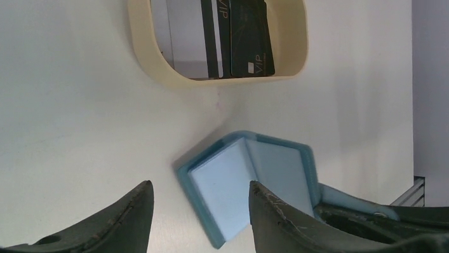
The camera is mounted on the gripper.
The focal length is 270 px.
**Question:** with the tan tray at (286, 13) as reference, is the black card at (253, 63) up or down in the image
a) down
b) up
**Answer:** a

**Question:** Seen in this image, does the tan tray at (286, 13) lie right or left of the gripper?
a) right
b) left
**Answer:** a

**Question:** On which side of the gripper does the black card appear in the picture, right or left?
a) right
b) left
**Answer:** a

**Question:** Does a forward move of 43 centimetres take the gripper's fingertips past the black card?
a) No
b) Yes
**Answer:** b

